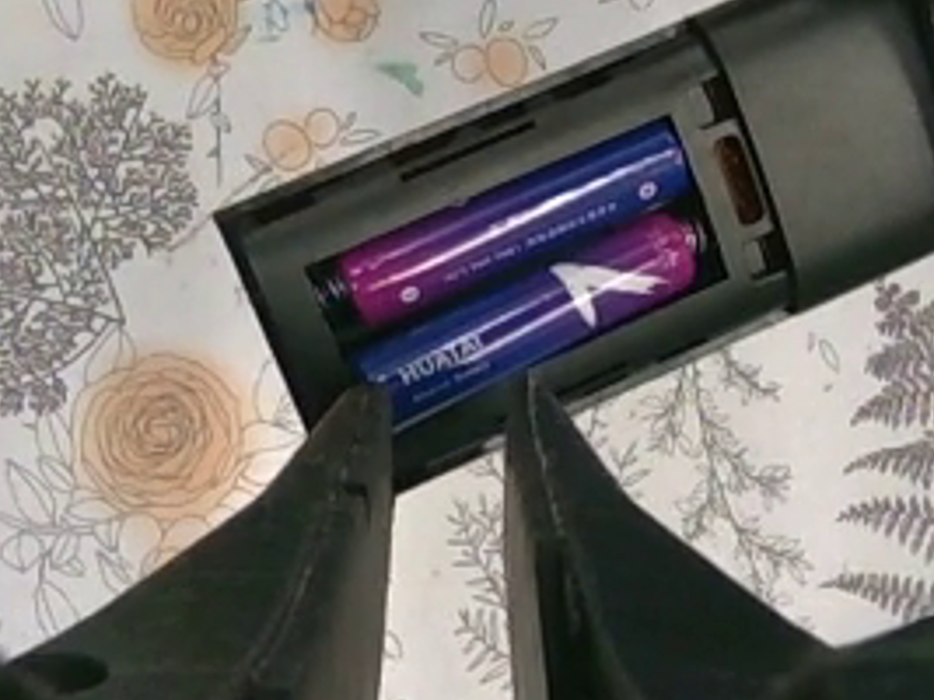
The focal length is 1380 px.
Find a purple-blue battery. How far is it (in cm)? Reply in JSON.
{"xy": [470, 243], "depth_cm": 15.7}
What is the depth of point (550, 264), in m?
0.161
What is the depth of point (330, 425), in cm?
13.0
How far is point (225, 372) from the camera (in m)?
0.337
